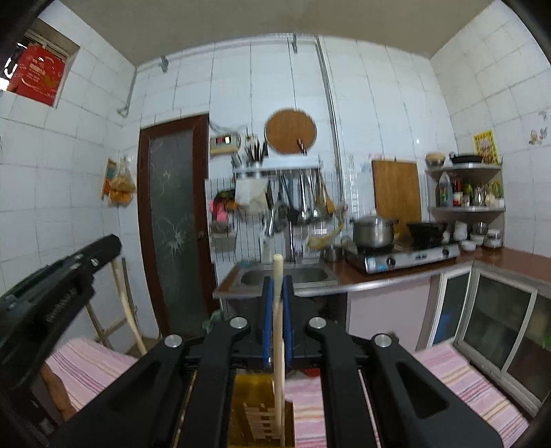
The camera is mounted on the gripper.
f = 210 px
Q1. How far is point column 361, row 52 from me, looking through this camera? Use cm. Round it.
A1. Roughly 134cm.

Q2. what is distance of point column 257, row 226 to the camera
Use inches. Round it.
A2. The depth is 57in.

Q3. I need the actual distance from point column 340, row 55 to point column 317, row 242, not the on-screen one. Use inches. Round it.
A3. About 64in apart.

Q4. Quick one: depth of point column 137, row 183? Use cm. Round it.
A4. Looks like 145cm.

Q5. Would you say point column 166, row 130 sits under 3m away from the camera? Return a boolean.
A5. True

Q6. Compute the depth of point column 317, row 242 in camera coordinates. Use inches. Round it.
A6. I'd say 55in.

